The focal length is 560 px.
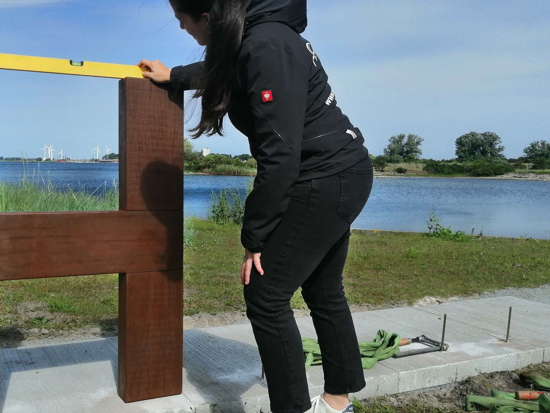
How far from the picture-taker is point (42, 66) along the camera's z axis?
234cm

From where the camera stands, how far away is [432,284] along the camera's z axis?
6.26 metres

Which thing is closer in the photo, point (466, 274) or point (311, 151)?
point (311, 151)

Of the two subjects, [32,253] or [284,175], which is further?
[32,253]

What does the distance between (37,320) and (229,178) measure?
1397 cm

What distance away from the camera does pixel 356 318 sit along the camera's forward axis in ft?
14.1

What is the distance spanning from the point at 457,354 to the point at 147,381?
1945 mm

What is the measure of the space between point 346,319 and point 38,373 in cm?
166

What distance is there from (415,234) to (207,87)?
10953 mm

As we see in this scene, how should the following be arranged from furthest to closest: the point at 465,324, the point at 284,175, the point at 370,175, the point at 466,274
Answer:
the point at 466,274 > the point at 465,324 > the point at 370,175 > the point at 284,175

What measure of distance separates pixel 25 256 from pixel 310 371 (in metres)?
1.65

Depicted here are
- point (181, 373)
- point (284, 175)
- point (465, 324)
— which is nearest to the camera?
point (284, 175)

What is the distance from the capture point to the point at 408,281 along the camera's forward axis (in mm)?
6380

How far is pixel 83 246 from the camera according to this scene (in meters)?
2.48

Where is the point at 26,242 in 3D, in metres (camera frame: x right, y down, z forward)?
(-1.06, 0.16, 2.34)

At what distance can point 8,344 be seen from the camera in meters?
3.67

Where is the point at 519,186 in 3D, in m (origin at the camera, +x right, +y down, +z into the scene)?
(16.85, -1.38, 40.26)

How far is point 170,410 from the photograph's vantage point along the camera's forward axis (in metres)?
2.52

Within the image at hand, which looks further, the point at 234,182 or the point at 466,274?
the point at 234,182

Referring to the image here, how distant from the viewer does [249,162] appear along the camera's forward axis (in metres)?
16.3

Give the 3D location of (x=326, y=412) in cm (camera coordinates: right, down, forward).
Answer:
(23, 93, 255)

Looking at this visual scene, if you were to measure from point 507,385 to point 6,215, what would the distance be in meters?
2.86

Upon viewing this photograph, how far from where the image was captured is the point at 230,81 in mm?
2089
